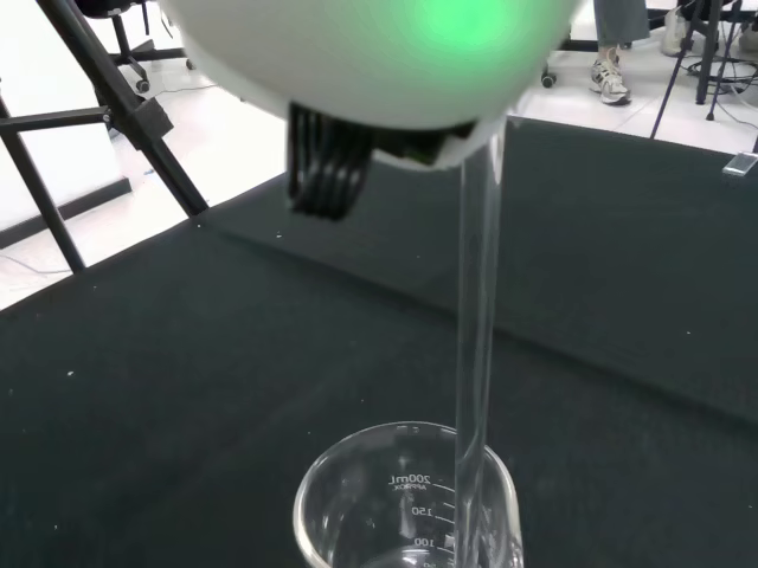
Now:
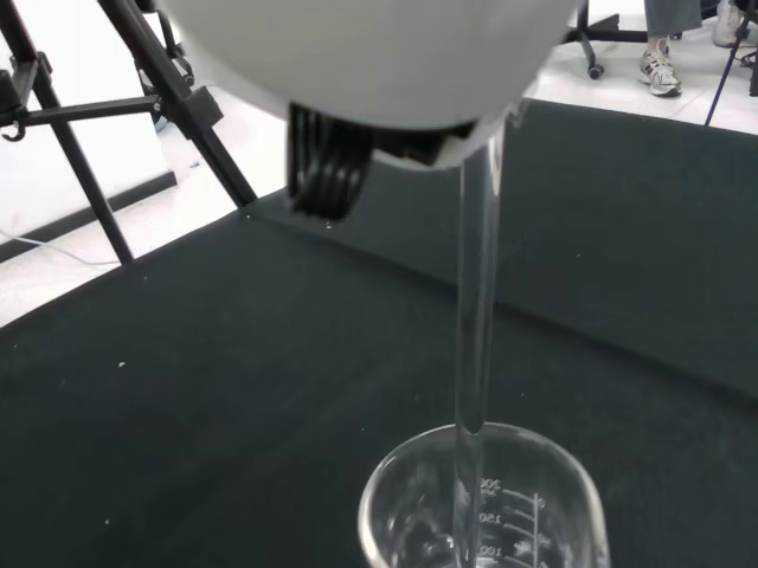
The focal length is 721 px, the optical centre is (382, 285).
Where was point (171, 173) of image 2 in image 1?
[125, 180]
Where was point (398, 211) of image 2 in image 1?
[347, 220]
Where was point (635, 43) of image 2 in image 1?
[586, 52]
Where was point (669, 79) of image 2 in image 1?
[619, 88]
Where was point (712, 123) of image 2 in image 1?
[658, 134]
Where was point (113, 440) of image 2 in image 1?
[61, 449]
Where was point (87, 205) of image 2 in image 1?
[37, 213]
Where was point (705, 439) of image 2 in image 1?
[630, 435]
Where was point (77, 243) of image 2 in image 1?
[29, 251]
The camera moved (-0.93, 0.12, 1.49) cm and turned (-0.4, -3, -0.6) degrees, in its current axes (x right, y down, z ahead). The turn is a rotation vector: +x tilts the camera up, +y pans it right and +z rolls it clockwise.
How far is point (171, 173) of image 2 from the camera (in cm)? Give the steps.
Match in image 1: (125, 180)
Lens distortion: small
Without the rotation = (125, 180) rotated by (0.4, 3, 0.6) degrees = (168, 174)
Shift in x = 168 - 171 = -3 px, too small to triangulate
Depth by eye ~ 252.6 cm
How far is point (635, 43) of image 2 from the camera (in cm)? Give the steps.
Match in image 1: (586, 52)
Lens distortion: small
Without the rotation = (586, 52) rotated by (0.4, 3, 0.6) degrees = (630, 45)
Shift in x = 630 - 635 = -5 px, too small to triangulate
Depth by eye ~ 328.2 cm
